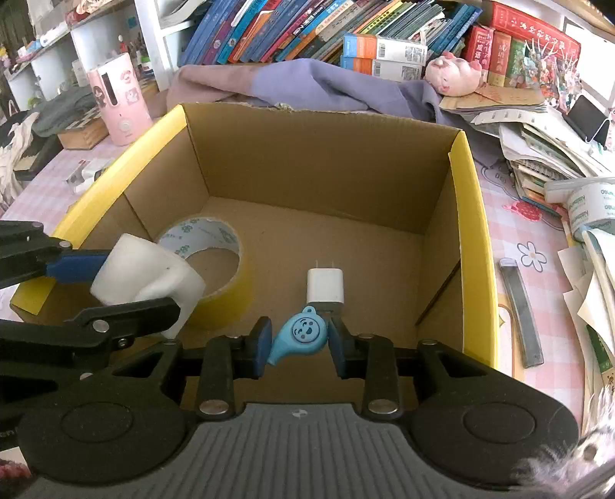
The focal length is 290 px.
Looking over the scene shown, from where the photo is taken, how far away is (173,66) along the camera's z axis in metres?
0.54

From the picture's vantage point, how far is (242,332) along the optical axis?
0.22 meters

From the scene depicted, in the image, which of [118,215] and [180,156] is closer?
[118,215]

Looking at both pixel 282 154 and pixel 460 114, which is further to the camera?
pixel 460 114

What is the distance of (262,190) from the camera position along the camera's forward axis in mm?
278

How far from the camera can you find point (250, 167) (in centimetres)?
25.6

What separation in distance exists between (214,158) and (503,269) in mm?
302

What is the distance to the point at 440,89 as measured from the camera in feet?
1.18

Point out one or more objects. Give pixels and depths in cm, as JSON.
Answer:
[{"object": "cardboard box", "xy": [471, 230], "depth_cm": 12.5}, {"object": "white charger plug", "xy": [325, 286], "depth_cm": 20.6}, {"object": "tape roll", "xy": [208, 246], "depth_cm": 25.5}, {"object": "little blue whistle", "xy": [302, 334], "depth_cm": 13.1}]

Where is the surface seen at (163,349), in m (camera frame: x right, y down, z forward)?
(-0.044, 0.030, 0.083)

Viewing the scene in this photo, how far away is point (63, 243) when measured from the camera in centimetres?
11.8

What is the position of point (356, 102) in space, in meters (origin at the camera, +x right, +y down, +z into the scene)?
(0.095, -0.251, 0.416)

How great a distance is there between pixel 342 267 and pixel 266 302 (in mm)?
70

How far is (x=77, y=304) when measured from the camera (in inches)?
5.73

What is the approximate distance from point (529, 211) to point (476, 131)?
154mm

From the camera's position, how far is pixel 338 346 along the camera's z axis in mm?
107

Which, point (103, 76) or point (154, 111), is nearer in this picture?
point (103, 76)

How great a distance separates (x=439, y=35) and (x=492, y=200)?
1.109 ft
